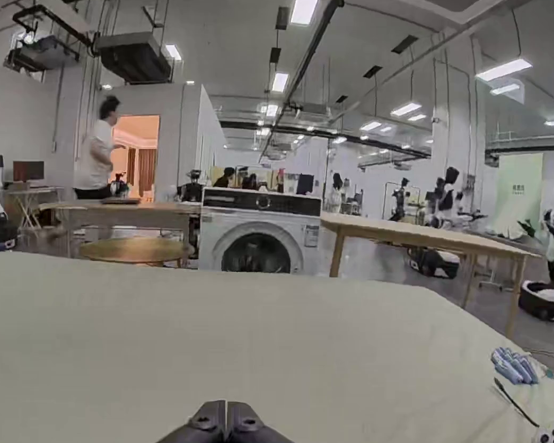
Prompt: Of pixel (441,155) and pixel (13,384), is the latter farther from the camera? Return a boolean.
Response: False

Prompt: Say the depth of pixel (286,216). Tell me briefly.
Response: The depth is 1.46 m.

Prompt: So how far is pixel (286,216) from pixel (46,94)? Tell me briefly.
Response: Looks like 6.41 m.

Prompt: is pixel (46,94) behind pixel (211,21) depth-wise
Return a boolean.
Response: False

